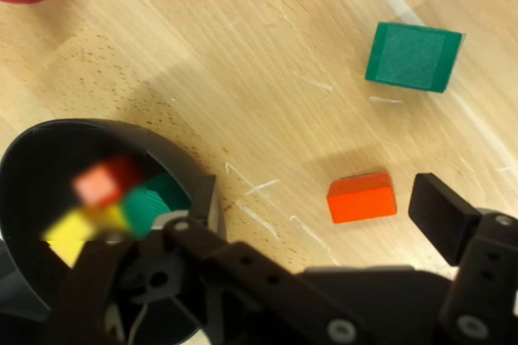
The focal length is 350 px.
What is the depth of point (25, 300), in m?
1.237
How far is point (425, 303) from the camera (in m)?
0.082
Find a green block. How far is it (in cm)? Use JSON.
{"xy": [414, 53], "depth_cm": 17.3}
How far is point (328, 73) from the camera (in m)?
0.216
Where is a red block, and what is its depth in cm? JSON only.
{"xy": [102, 185], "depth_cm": 25.2}
